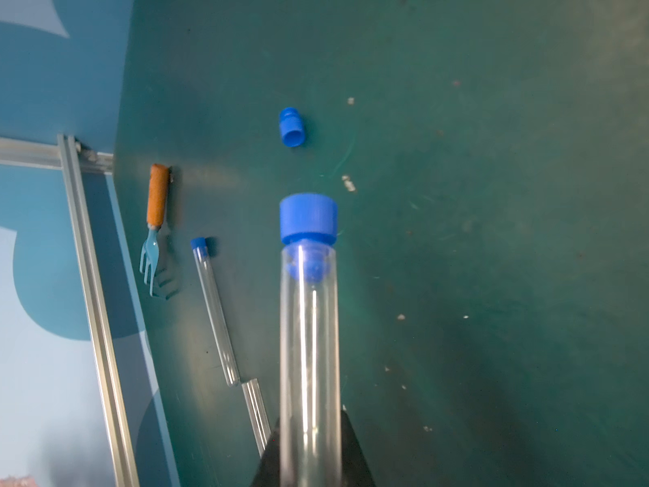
Work out whether the blue stopper located at (197, 242) or the blue toy rake located at (155, 227) is the more distant one. blue toy rake
When you look at this photo, can you tell me which of the two, the point at (11, 120) or the loose stopper located at (291, 126), is positioned farther away from the camera that took it? point at (11, 120)
Identify the one closer to the camera: the point at (164, 395) or the point at (87, 124). point at (164, 395)
Would the point at (358, 390) be farther from the viewpoint than the point at (62, 273)? no
If I'm looking through this camera, how far away is the point at (58, 337) (m)? 0.443
Camera-to-point at (72, 255) range (m)? 0.505
Now find how far the blue toy rake located at (155, 227) is from the loose stopper located at (291, 126). Give it in m. 0.300
